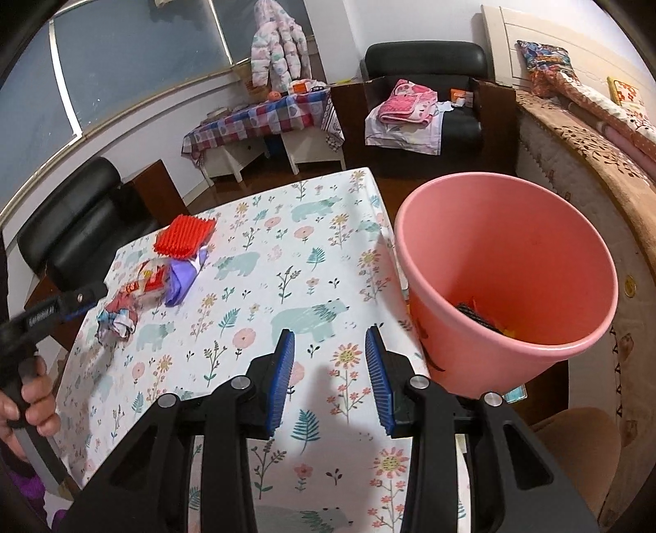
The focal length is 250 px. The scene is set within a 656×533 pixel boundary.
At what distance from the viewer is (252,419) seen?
2.56 inches

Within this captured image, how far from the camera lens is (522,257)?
0.844 feet

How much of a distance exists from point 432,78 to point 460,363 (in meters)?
1.638

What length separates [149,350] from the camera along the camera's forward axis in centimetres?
22.0

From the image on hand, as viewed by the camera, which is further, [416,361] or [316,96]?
[316,96]

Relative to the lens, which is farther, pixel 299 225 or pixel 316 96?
pixel 316 96

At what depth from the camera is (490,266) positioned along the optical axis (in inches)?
11.81

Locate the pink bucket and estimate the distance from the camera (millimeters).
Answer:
(532, 229), 230 millimeters

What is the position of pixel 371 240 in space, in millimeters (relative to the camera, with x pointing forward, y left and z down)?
(245, -41, -29)

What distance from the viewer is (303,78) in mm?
1349

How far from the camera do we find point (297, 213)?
1.067 ft

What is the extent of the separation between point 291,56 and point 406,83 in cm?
78.1

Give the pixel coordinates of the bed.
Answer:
(594, 155)

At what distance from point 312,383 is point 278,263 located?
0.464ft

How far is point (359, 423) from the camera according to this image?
139mm

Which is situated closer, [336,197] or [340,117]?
[336,197]

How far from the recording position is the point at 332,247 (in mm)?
265

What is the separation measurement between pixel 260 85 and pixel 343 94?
64.9cm

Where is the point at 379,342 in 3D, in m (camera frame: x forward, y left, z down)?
(0.107, -0.022, 0.032)
